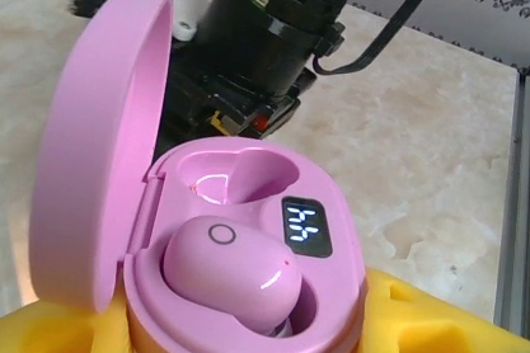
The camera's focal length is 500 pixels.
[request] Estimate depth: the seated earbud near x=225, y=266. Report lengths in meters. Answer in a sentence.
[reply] From where the picture was taken, the seated earbud near x=225, y=266 is about 0.072m away.
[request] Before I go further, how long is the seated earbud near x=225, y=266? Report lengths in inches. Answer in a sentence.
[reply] The real-world length of the seated earbud near x=225, y=266 comes to approximately 0.8in.
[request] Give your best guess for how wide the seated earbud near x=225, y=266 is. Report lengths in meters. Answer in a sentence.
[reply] The width across the seated earbud near x=225, y=266 works out to 0.013m.
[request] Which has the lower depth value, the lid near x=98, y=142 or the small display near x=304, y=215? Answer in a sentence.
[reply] The lid near x=98, y=142 and the small display near x=304, y=215 differ in depth, and the closer of them is the lid.
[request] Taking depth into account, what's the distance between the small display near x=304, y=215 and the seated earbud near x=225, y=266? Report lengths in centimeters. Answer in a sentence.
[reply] The small display near x=304, y=215 and the seated earbud near x=225, y=266 sit about 2.5cm from each other.
